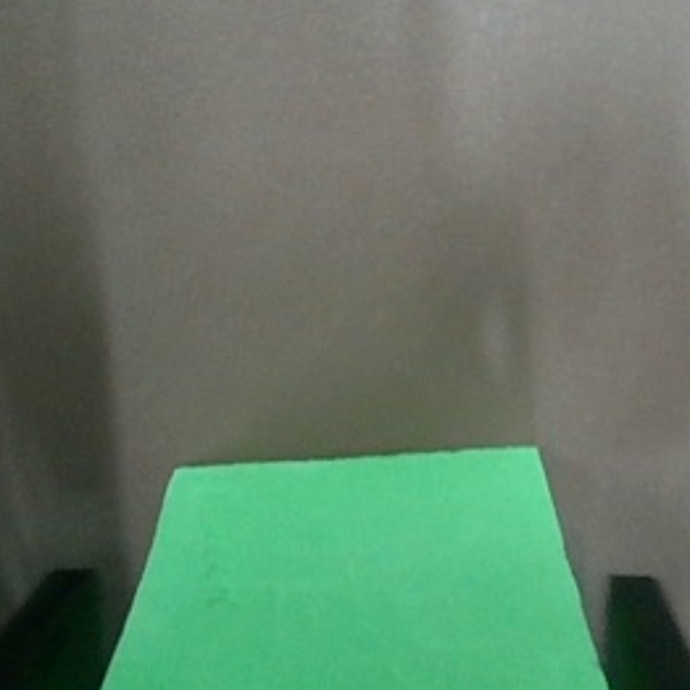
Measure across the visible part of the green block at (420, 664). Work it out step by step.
Actual size ≈ 5.8 cm
Endpoints: (111, 664), (596, 664)
Apparent size = 596 - 111 = 485 px
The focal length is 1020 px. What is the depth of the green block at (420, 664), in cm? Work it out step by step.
Distance from the camera = focal length * actual size / apparent size = 1020 * 5.8 / 485 = 12.2 cm
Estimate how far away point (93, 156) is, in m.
0.149
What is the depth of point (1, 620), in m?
0.173
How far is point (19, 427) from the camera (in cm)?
16.2
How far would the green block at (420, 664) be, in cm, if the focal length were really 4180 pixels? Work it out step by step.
Distance from the camera = focal length * actual size / apparent size = 4180 * 5.8 / 485 = 50.0 cm
